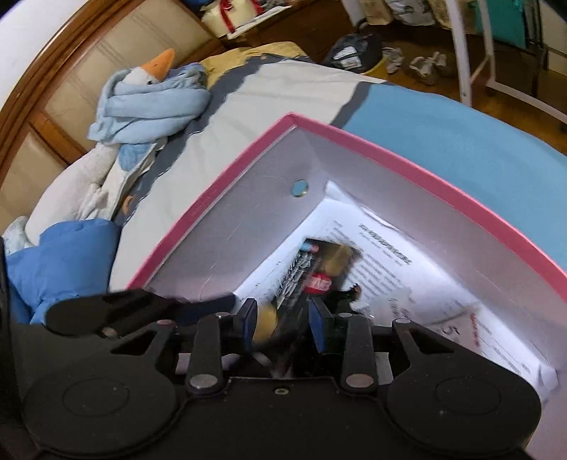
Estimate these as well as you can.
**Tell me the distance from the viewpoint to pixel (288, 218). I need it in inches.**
10.3 in

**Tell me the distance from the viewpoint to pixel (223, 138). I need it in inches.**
18.2 in

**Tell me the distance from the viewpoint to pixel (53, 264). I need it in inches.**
16.3 in

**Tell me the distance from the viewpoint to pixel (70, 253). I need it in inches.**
17.5 in

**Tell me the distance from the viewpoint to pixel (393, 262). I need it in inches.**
8.2 in

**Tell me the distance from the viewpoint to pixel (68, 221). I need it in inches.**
21.0 in

